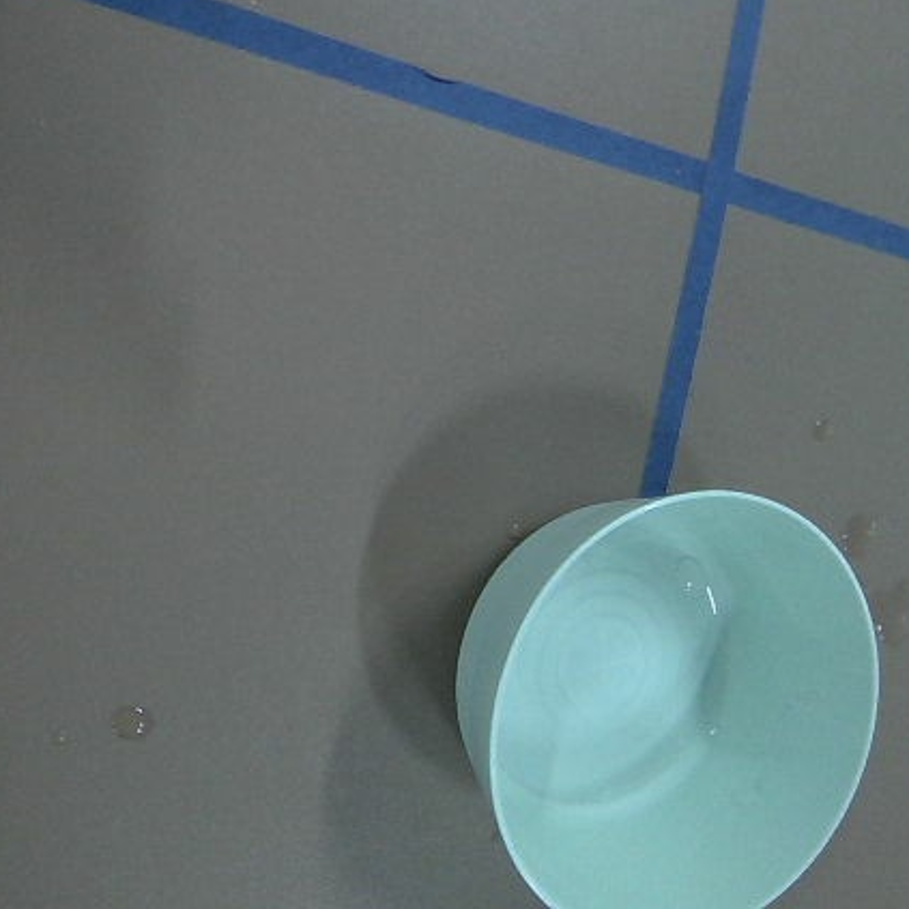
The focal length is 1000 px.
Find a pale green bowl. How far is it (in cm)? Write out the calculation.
Position in the image: (669, 656)
Endpoints: (458, 699), (875, 699)
Size in the image = 875 - 458 = 417 px
True size ≈ 11.6 cm
Distance = focal length × true size / size in the image = 1000 × 11.6 / 417 = 27.8 cm
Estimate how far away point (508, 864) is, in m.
0.292
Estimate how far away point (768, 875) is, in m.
0.271
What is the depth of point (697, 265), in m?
0.298
